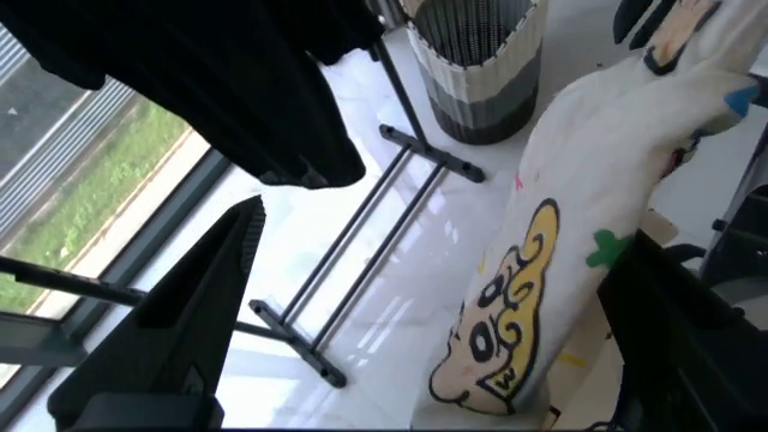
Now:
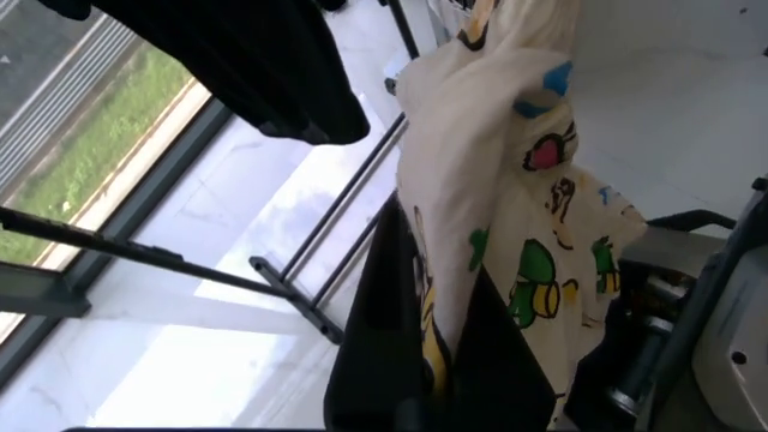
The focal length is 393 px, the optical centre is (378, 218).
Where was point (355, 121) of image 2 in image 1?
[352, 165]
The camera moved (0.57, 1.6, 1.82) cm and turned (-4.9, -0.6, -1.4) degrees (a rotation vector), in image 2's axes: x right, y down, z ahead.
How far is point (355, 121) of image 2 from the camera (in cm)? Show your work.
In image 1: (352, 165)
Lens distortion: small
Corrected for the turn = (352, 165) rotated by (4.9, 0.6, 1.4) degrees = (357, 130)
Disparity in y = 130 - 121 = 9 px, too small to triangulate
Estimated depth ≈ 93.5 cm
